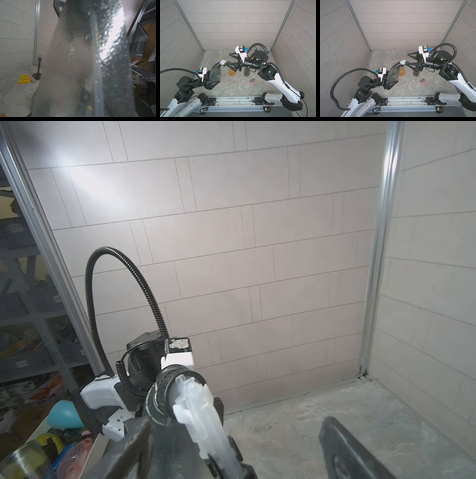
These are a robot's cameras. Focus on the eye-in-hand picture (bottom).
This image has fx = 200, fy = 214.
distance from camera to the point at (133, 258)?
24.3in
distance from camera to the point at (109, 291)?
24.8in
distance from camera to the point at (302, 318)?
30.4in
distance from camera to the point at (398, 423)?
24.7in
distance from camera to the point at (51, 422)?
26.4in
